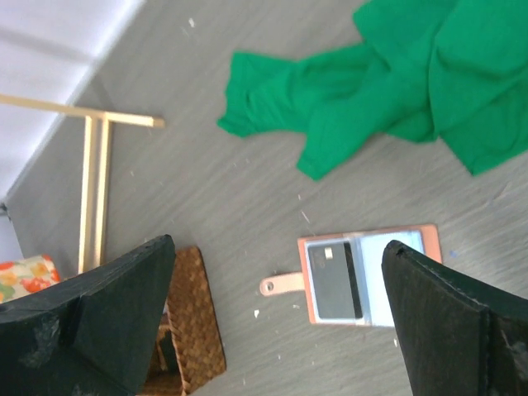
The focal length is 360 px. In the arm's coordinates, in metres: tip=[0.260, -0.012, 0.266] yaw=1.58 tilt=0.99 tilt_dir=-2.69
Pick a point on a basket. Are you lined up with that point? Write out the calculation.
Basket: pixel (188, 320)
Where the gripper would land if lowered vertically: (414, 216)
Gap right in the picture: about -0.279 m
Gap up in the picture: about -0.145 m
Picture right, in the arm's axes = (cos(yaw), sin(yaw)) = (cos(1.58), sin(1.58)) = (-0.009, 1.000)
Picture up, in the arm's axes = (-sin(yaw), cos(yaw)) = (-1.000, -0.009)
Move = gap right * picture right + gap up * picture up = -0.279 * (-0.009, 1.000) + (-0.145) * (-1.000, -0.009) = (0.148, -0.278) m
New position = tip + move = (0.260, -0.012) + (0.148, -0.278) = (0.408, -0.290) m
Length of the move = sqrt(0.148^2 + (-0.278)^2) = 0.315 m
Lined up (within 0.02 m)? 0.315 >= 0.02, so no
